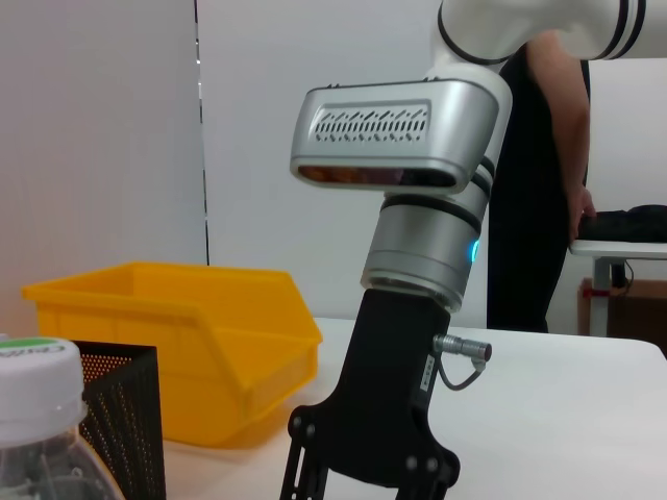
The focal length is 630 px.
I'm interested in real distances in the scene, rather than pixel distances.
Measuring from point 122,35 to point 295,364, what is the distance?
447mm

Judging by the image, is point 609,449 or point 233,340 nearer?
point 609,449

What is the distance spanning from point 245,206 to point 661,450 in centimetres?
60.6

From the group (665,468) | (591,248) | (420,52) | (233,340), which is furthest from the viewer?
(591,248)

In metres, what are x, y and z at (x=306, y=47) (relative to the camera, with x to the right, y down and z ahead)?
(-0.026, -0.278, 0.860)

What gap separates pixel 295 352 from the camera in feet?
1.780

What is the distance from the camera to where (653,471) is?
0.465 meters

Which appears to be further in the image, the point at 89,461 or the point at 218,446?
the point at 218,446

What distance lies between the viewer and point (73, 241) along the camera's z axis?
66.8cm

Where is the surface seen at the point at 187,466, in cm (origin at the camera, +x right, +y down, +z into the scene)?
(-10.5, 16.1, 48.1)

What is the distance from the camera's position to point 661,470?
46.6cm

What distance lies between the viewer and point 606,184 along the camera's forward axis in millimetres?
2405

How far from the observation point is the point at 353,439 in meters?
0.314

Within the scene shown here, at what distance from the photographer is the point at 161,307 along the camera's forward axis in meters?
0.485

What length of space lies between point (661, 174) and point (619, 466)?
2.182 meters

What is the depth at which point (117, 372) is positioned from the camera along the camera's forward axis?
36.1 cm

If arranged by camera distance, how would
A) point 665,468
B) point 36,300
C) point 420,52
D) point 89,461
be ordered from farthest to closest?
1. point 420,52
2. point 36,300
3. point 665,468
4. point 89,461

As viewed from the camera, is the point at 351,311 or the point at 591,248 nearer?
the point at 351,311

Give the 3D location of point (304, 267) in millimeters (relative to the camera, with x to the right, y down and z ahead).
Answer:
(-31, 21, 911)

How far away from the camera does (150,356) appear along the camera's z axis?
391 millimetres

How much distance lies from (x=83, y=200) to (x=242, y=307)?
8.66 inches

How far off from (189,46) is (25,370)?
0.792 meters

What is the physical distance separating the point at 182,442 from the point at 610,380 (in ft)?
1.385
